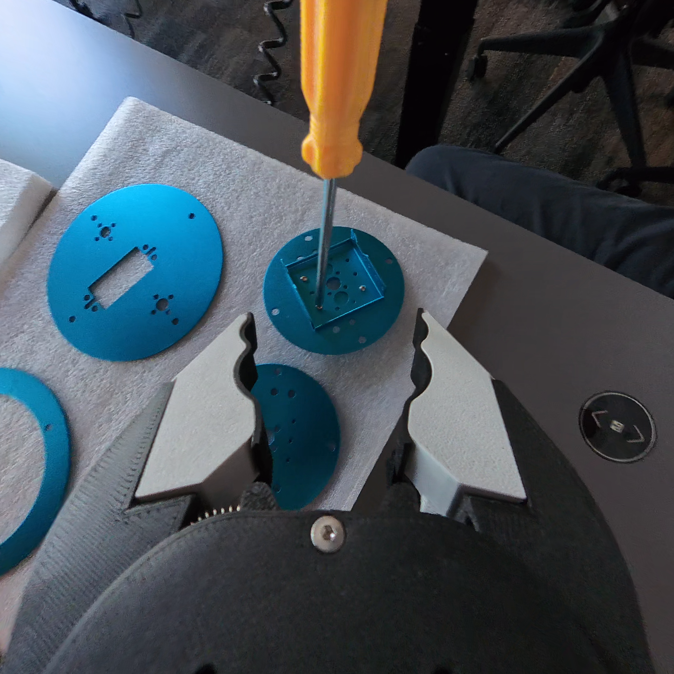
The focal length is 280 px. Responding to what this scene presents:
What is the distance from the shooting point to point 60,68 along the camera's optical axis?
22.9cm

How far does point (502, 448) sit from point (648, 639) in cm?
16.2

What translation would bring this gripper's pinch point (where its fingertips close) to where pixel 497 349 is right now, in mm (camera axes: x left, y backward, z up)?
(-90, -5, -21)

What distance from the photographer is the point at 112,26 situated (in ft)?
3.913

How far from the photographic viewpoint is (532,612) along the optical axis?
0.136ft

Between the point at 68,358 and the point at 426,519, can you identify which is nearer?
the point at 426,519

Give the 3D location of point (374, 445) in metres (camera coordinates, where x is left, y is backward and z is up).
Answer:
(-0.020, -0.153, -0.059)

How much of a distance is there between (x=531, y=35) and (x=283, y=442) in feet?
4.271

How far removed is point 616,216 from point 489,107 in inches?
38.71

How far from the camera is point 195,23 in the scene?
1156 millimetres

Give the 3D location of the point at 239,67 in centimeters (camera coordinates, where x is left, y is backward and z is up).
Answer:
(37.9, -110.0, 104.7)

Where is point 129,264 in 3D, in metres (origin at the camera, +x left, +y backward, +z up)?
(0.136, -0.186, 0.047)

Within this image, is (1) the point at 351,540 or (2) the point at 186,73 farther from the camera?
(2) the point at 186,73

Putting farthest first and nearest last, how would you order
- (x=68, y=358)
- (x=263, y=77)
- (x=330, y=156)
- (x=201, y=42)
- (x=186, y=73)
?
(x=201, y=42), (x=263, y=77), (x=186, y=73), (x=68, y=358), (x=330, y=156)

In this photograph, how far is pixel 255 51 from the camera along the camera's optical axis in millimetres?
1105

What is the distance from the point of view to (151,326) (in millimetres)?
175

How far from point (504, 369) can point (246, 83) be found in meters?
1.428

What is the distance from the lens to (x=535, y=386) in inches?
6.00

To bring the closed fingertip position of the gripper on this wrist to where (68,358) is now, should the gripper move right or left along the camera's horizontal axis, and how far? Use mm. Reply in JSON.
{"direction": "left", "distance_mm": 168}

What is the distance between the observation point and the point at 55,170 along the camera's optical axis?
211 mm

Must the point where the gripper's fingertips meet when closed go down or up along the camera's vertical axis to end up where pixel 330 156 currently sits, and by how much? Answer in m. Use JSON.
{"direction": "up", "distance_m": 0.036}

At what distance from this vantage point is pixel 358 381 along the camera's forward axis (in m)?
0.160

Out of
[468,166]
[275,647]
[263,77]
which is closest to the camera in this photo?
[275,647]

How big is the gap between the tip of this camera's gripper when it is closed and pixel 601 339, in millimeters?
145

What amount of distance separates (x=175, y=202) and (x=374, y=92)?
1172 mm

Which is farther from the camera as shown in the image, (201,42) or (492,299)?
(201,42)

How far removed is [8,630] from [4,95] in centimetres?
37.4
